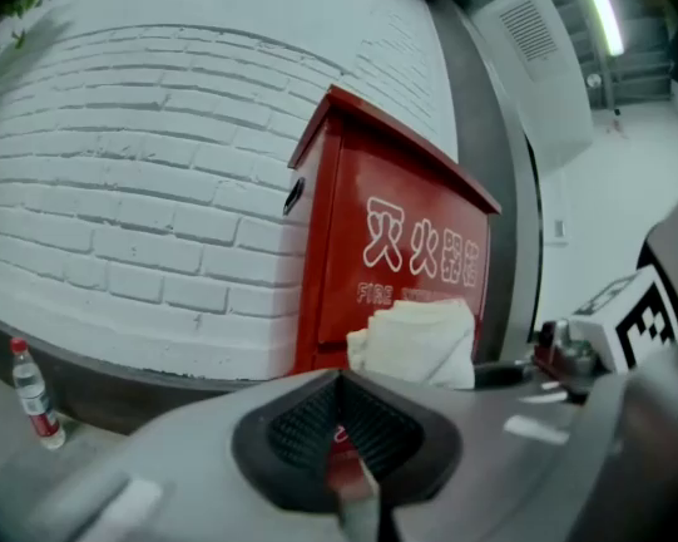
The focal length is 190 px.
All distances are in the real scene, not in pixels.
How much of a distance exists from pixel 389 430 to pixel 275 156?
469 millimetres

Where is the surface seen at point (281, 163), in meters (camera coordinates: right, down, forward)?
(-0.124, -0.236, 0.375)

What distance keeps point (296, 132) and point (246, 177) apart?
0.551ft

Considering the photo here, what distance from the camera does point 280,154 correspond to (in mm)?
373

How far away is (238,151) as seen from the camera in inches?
13.14

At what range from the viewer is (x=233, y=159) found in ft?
1.085

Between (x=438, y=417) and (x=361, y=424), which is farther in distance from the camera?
(x=361, y=424)

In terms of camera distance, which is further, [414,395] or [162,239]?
[162,239]

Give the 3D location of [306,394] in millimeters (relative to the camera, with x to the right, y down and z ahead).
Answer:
(-15, 58, 79)

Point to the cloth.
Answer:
[416,343]

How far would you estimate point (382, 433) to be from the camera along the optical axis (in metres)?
0.068

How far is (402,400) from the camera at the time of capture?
0.071m

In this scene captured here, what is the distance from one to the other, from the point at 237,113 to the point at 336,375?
52.1 cm

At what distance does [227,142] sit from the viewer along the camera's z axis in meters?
0.322

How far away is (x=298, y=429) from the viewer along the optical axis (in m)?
0.068

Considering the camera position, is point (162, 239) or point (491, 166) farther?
point (491, 166)

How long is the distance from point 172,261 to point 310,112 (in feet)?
1.529

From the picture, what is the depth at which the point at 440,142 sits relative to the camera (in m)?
0.611
